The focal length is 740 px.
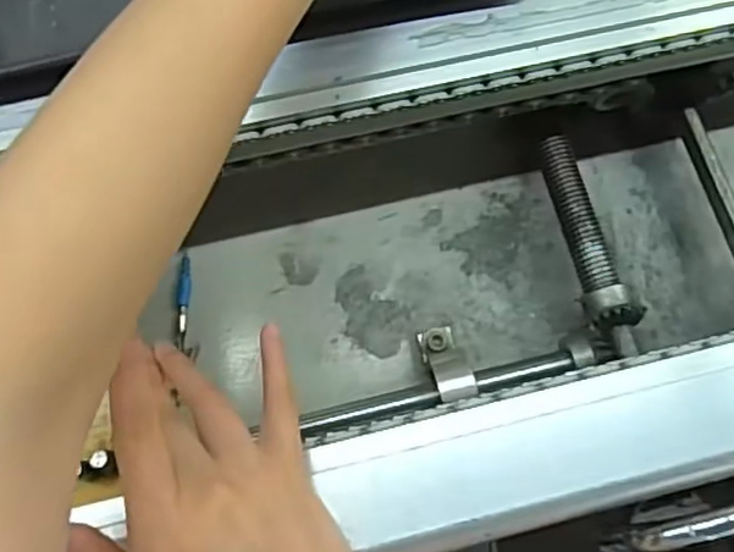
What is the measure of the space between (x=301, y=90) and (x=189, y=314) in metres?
0.16

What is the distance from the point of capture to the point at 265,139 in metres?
0.36

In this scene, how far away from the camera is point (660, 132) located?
45.4 centimetres

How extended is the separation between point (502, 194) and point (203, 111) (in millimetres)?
265

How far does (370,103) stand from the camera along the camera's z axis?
0.36m

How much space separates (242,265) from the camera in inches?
17.51

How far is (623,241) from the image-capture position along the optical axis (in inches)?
17.41

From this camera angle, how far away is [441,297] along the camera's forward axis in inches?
17.24

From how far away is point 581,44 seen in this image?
358 millimetres

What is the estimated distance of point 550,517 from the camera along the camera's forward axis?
30.1 cm

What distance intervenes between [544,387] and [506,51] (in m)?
0.16

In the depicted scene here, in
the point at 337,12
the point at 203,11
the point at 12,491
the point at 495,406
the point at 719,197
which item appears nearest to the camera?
the point at 12,491

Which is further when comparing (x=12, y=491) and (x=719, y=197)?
(x=719, y=197)

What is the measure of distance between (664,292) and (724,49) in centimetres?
14.4

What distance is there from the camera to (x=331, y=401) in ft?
1.38

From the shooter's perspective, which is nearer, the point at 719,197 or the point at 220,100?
the point at 220,100

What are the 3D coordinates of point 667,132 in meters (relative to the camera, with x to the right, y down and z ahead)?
(0.192, -0.092, 0.454)

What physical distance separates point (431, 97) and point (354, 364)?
15.9 cm

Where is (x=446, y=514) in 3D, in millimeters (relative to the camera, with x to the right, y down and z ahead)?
(31, 89, 297)

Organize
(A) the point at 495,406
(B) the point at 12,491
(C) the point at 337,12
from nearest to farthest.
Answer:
(B) the point at 12,491 < (A) the point at 495,406 < (C) the point at 337,12

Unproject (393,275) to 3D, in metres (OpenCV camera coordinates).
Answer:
(0.017, -0.002, 0.442)

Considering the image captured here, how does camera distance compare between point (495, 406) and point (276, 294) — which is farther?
point (276, 294)

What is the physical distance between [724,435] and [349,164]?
0.25 meters
